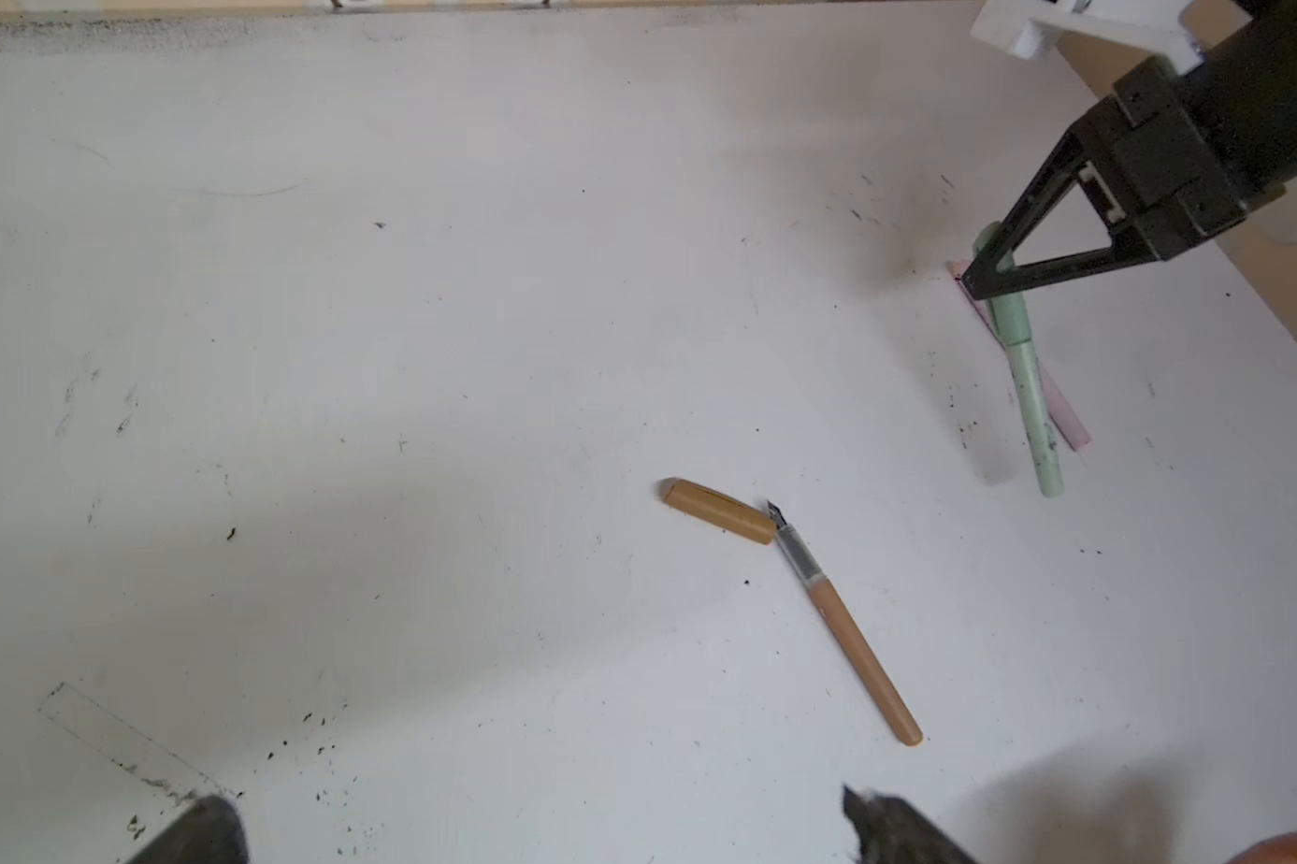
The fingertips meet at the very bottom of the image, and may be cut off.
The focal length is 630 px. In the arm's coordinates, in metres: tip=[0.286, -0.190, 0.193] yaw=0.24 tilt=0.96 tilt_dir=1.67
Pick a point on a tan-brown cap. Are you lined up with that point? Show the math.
Tan-brown cap: at (718, 510)
Spot straight below the gripper: (461, 832)
Gap right in the picture ≈ 0.120 m
Gap up in the picture ≈ 0.134 m
Picture right, in the arm's axes = (cos(yaw), sin(yaw)) = (cos(0.24), sin(0.24)) = (0.971, 0.238)
Picture up, in the arm's axes = (-sin(yaw), cos(yaw)) = (-0.238, 0.971)
Move = gap right × picture right + gap up × picture up = 0.120 × (0.971, 0.238) + 0.134 × (-0.238, 0.971) = (0.085, 0.159) m
Target = tip + move = (0.286, -0.190) + (0.085, 0.159) = (0.371, -0.031) m
Length of the move = √(0.085² + 0.159²) = 0.180 m
Lined up (within 0.02 m)? 0.180 ≥ 0.02, so no
